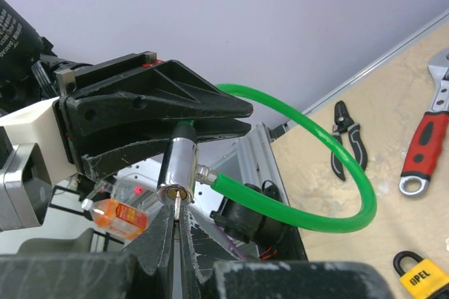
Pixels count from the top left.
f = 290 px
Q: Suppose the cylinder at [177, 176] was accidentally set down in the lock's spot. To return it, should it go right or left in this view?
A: Left
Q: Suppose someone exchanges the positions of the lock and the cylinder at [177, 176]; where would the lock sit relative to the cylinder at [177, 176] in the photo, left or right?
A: Left
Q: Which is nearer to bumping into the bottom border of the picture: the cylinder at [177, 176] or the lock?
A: The lock
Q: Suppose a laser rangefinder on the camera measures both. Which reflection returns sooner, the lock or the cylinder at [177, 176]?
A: The cylinder
